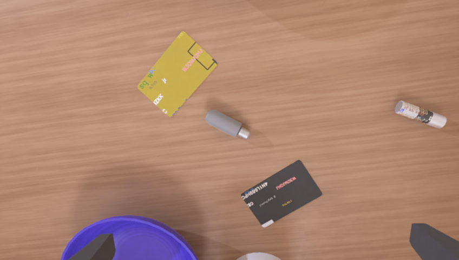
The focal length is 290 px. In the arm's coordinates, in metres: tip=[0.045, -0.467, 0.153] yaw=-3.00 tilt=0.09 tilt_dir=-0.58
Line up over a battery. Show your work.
Battery: at (420, 114)
Going straight down, the gripper lands at: (255, 118)
Offset right in the image ≈ 0.175 m
Offset up in the image ≈ 0.001 m
Image right, in the arm's axes = (cos(yaw), sin(yaw)) = (cos(-3.00), sin(-3.00)) = (-0.990, -0.141)
Image up, in the arm's axes = (-sin(yaw), cos(yaw)) = (0.141, -0.990)
Move = offset right × image right + offset up × image up = 0.175 × (-0.990, -0.141) + 0.001 × (0.141, -0.990) = (-0.173, -0.026) m
New position = tip + move = (0.045, -0.467) + (-0.173, -0.026) = (-0.128, -0.493) m
Length of the move = √((-0.173)² + (-0.026)²) = 0.175 m
Lined up already (within 0.02 m)? 0.175 ≥ 0.02, so no
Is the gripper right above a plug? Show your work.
Plug: at (227, 124)
Going straight down, the gripper lands at: (255, 118)
Offset right in the image ≈ -0.033 m
Offset up in the image ≈ -0.003 m
Image right, in the arm's axes = (cos(yaw), sin(yaw)) = (cos(-3.00), sin(-3.00)) = (-0.990, -0.141)
Image up, in the arm's axes = (-sin(yaw), cos(yaw)) = (0.141, -0.990)
Move = offset right × image right + offset up × image up = -0.033 × (-0.990, -0.141) + (-0.003) × (0.141, -0.990) = (0.032, 0.008) m
New position = tip + move = (0.045, -0.467) + (0.032, 0.008) = (0.077, -0.459) m
Length of the move = √(0.032² + 0.008²) = 0.033 m
Lined up (within 0.02 m)? 0.033 ≥ 0.02, so no
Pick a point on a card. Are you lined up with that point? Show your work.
Card: at (281, 193)
Going straight down, the gripper lands at: (255, 118)
Offset right in the image ≈ 0.030 m
Offset up in the image ≈ -0.095 m
Image right, in the arm's axes = (cos(yaw), sin(yaw)) = (cos(-3.00), sin(-3.00)) = (-0.990, -0.141)
Image up, in the arm's axes = (-sin(yaw), cos(yaw)) = (0.141, -0.990)
Move = offset right × image right + offset up × image up = 0.030 × (-0.990, -0.141) + (-0.095) × (0.141, -0.990) = (-0.043, 0.090) m
New position = tip + move = (0.045, -0.467) + (-0.043, 0.090) = (0.002, -0.377) m
Length of the move = √((-0.043)² + 0.090²) = 0.100 m
Lined up (within 0.02 m)? 0.100 ≥ 0.02, so no
